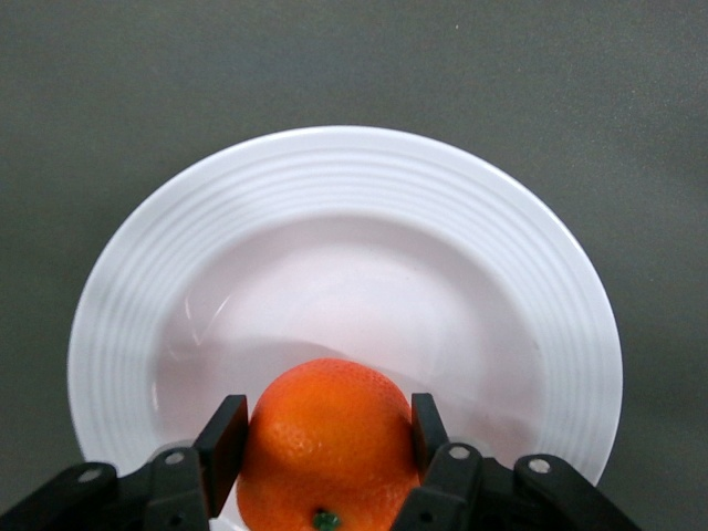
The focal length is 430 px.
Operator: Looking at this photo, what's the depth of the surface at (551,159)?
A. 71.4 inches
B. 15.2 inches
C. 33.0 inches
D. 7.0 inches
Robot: D.
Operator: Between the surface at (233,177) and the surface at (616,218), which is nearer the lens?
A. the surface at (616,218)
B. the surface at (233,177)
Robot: B.
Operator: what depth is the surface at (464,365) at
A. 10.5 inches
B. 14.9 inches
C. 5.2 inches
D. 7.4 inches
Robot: D.
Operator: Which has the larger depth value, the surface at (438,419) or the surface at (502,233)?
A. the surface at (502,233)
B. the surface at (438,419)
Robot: A.
